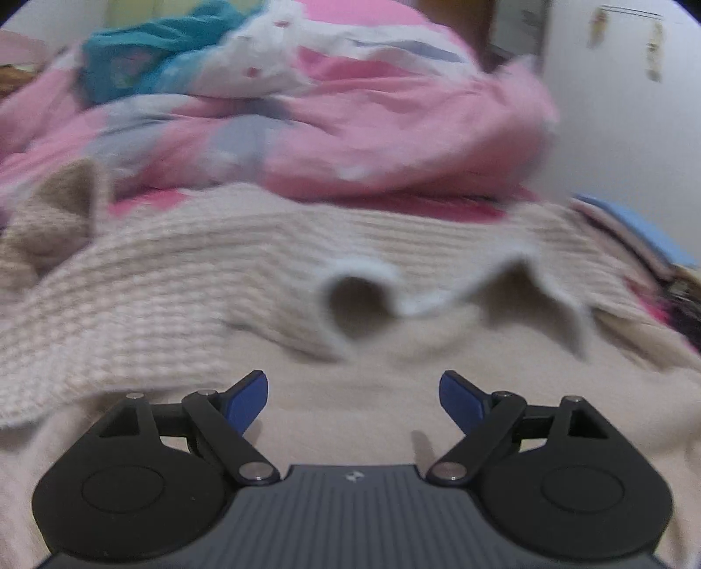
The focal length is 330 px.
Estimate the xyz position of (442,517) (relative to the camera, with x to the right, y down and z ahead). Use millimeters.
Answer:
(16, 39, 46)

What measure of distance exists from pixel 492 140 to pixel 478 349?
0.369m

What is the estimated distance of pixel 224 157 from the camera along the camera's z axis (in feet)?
1.520

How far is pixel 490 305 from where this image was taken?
301 millimetres

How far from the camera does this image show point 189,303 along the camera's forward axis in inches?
8.49

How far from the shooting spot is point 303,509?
0.048 meters

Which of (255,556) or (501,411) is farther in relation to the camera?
(501,411)

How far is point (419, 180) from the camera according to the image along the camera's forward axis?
455 mm

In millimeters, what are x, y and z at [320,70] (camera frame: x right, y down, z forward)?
(-65, -440, 513)

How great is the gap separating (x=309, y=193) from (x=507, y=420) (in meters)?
0.436

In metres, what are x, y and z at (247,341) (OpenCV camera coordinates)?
(-0.075, 0.031, 0.221)

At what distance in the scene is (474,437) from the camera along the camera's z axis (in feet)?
0.232

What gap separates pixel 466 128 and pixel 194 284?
45.1cm

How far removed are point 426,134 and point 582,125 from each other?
153.7cm

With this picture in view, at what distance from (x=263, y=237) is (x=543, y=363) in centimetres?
26.3

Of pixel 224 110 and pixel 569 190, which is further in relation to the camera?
pixel 569 190

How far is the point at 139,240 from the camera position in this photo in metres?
0.202

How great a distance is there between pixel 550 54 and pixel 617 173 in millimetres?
991

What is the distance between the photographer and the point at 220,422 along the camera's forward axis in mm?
76

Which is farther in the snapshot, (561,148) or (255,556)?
(561,148)

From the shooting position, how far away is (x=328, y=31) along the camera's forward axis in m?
0.489

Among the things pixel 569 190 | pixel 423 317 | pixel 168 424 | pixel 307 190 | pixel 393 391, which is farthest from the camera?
pixel 569 190

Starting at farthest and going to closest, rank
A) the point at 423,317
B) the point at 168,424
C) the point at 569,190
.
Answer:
the point at 569,190, the point at 423,317, the point at 168,424
